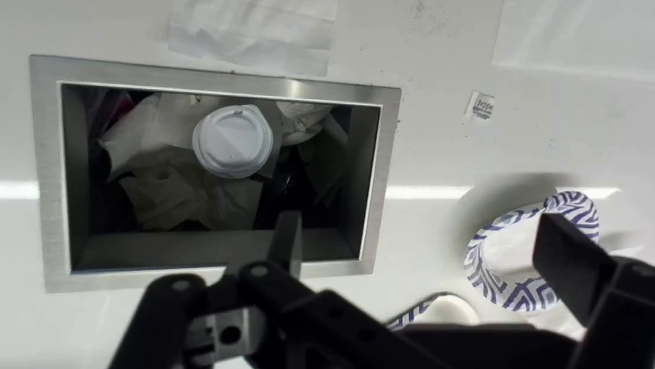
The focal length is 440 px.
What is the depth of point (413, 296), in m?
0.485
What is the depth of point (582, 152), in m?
0.487
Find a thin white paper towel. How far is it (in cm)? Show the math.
Position in the image: (253, 16)
Opposite edges: (172, 8), (334, 21)
Size in the image = sqrt((334 - 172)**2 + (21 - 8)**2) = 163 px
True size ~ 12.5 cm
Distance = focal length * true size / size in the image = 440 * 12.5 / 163 = 33.7 cm
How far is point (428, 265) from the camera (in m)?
0.477
